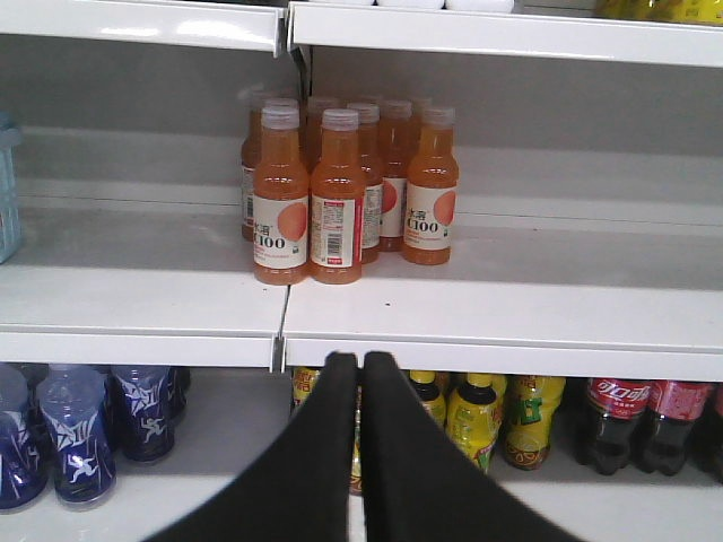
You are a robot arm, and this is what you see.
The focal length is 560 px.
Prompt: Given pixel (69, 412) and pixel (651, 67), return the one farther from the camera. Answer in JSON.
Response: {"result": "pixel (651, 67)"}

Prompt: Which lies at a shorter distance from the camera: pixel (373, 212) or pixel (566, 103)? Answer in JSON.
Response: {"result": "pixel (373, 212)"}

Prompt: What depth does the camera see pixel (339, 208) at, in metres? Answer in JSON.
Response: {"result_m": 0.619}

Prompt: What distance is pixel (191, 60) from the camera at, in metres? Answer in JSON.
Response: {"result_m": 0.773}

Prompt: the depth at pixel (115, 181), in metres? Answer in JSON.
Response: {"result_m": 0.832}

